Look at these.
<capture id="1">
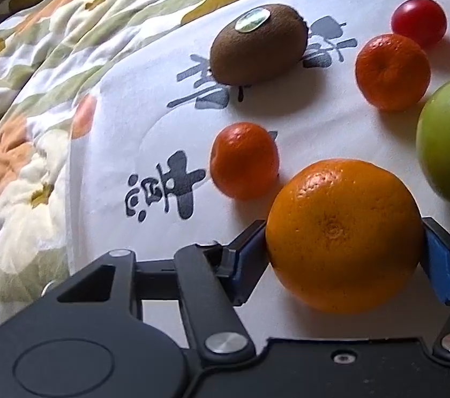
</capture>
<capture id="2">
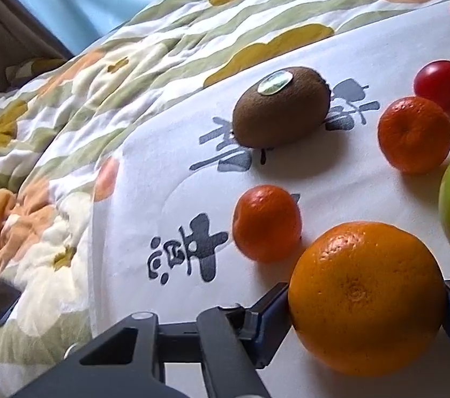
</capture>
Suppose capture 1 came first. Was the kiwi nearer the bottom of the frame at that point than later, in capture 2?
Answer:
No
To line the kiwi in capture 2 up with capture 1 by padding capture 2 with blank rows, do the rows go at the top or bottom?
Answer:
Bottom
